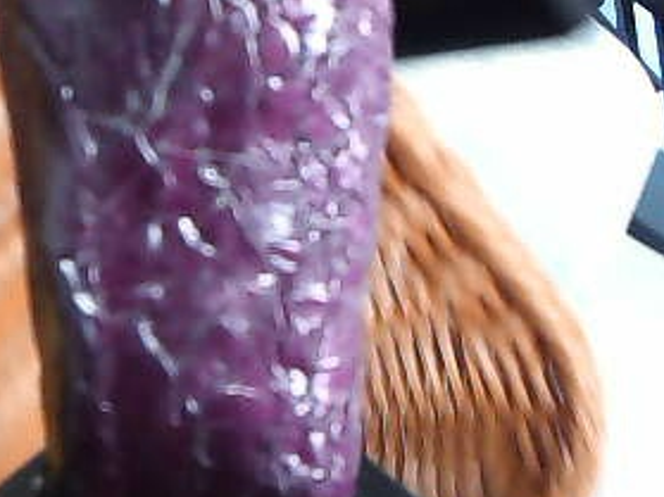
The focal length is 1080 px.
The estimated depth of the point at column 255, row 134 from the camera is 4 inches.
From the lens, the point at column 291, row 355 is about 4 inches away.
In camera coordinates, the point at column 365, row 167 has a depth of 4 inches.
